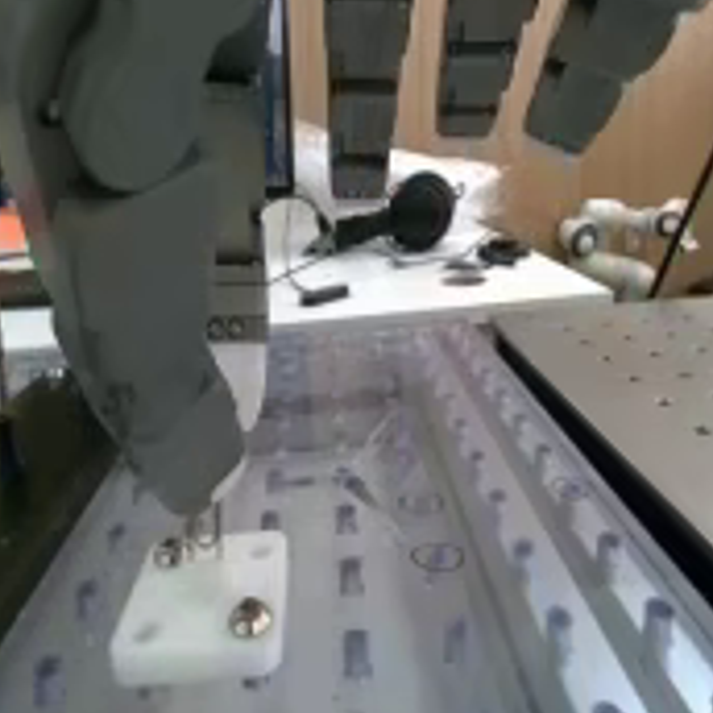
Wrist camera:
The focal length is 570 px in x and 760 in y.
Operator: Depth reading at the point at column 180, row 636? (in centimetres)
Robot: ~13.4 centimetres
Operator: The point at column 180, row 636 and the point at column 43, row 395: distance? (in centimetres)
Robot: ~18.0 centimetres
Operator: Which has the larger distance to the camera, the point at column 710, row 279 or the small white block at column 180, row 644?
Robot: the point at column 710, row 279
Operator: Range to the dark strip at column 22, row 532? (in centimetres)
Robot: ~17.1 centimetres
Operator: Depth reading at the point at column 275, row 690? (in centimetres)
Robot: ~12.9 centimetres
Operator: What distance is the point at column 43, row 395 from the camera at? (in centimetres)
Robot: ~27.1 centimetres
